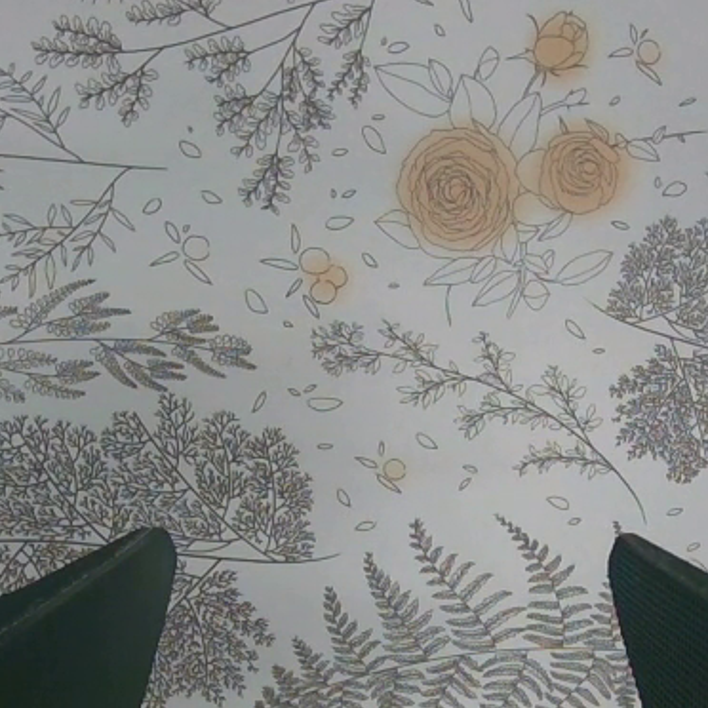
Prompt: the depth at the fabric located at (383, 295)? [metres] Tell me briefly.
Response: About 0.241m from the camera.

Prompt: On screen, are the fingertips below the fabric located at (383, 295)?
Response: Yes.

